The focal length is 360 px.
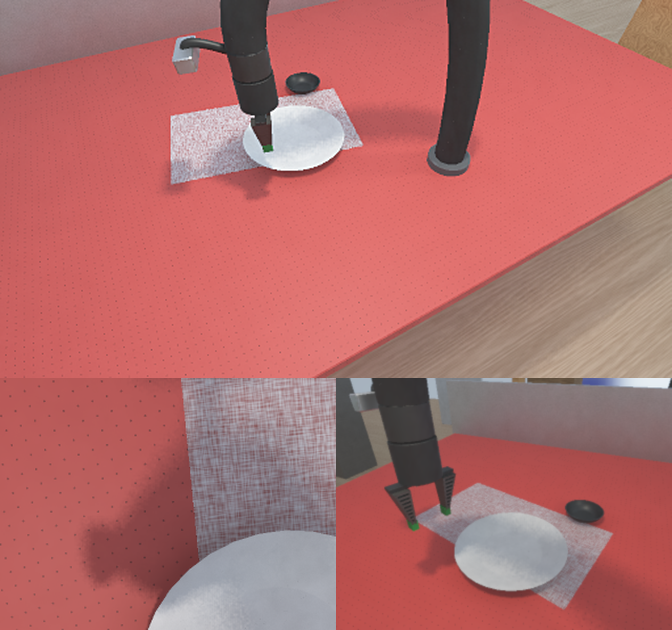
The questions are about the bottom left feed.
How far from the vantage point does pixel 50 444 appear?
27.4cm

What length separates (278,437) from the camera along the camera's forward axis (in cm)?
29.8

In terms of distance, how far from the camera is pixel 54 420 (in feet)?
0.897

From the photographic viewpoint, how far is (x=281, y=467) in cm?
29.9

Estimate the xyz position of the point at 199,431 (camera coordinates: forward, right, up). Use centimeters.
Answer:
(28.9, 2.4, 5.7)

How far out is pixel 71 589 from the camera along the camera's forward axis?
0.281m

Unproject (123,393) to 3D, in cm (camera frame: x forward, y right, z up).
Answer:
(28.0, -3.5, 8.6)

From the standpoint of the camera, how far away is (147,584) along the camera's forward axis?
289mm

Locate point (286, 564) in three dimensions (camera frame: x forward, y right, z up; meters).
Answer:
(0.291, 0.091, -0.047)

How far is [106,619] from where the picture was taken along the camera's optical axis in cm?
28.6

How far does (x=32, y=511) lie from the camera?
27.4 cm

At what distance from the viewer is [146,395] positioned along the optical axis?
0.283 metres
